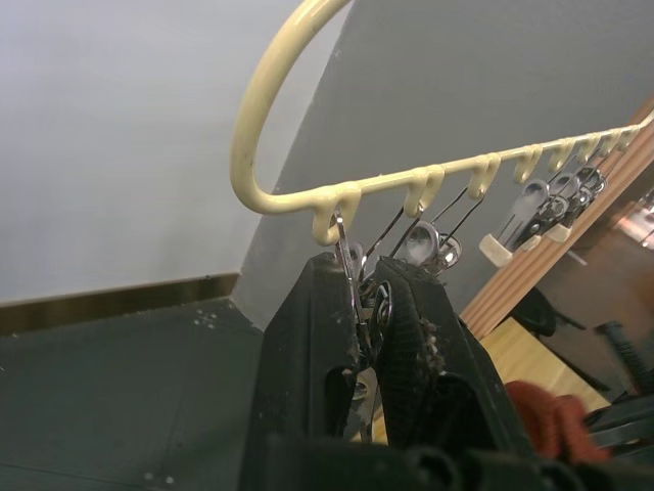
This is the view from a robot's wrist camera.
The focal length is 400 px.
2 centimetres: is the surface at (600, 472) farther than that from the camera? Yep
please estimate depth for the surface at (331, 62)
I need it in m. Somewhere near 0.937 metres.
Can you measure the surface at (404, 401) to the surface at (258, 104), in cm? It comes to 5.8 centimetres.
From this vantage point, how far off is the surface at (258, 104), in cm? That's 7.0 centimetres.
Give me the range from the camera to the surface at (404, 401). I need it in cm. Estimated at 6.9 centimetres.
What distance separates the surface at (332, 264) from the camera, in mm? Approximately 84 millimetres.
